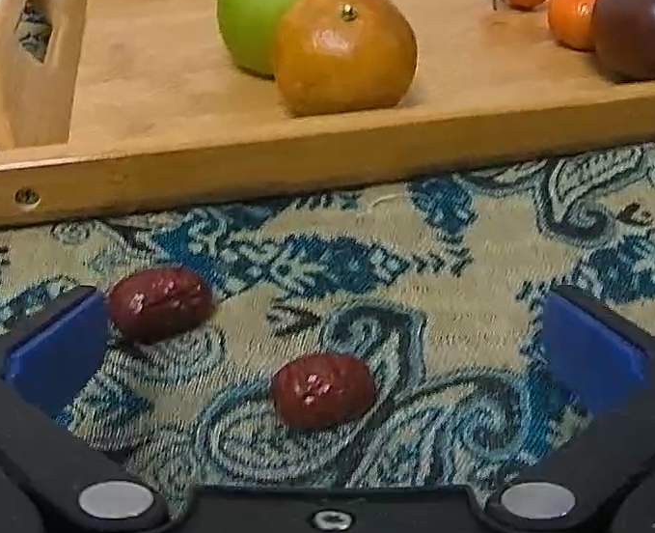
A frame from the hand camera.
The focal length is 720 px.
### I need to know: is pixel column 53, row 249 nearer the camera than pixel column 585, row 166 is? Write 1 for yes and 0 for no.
1

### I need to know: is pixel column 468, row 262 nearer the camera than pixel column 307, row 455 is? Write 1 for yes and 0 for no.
0

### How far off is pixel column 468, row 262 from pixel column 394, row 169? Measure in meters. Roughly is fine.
0.05 metres

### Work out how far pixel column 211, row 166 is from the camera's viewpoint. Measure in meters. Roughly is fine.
0.23 metres

